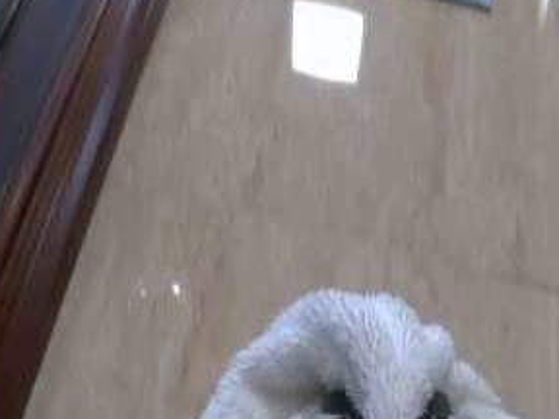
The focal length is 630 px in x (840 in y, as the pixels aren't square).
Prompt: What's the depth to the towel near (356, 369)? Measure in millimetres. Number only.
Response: 183

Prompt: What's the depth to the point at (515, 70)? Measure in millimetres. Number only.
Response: 486

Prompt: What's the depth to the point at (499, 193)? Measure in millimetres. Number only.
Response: 433

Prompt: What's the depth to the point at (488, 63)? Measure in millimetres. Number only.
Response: 490

